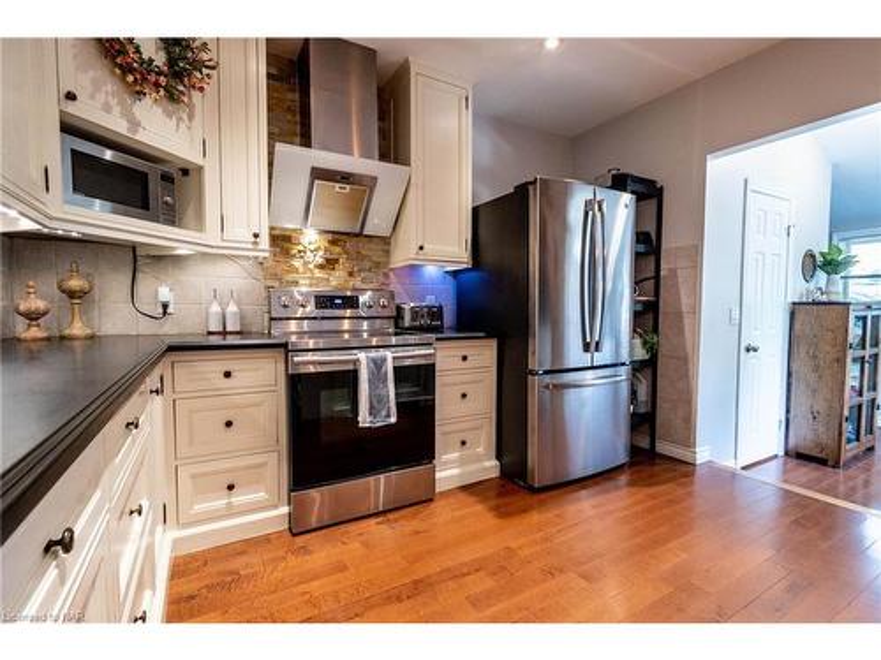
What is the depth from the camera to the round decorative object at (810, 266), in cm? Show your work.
Edges: (809, 249), (809, 283)
True span across the line of sight ~ 29.9 cm
Span in pixels = 283 - 249 = 34 px
Focal length ~ 400 px
Distance = focal length * true span / span in pixels = 400 * 29.9 / 34 = 351.8 cm
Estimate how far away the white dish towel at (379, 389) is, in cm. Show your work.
Edges: (377, 351), (376, 427)
True span across the line of sight ~ 38.7 cm
Span in pixels = sqrt((377 - 376)**2 + (427 - 351)**2) = 76 px
Distance = focal length * true span / span in pixels = 400 * 38.7 / 76 = 203.7 cm
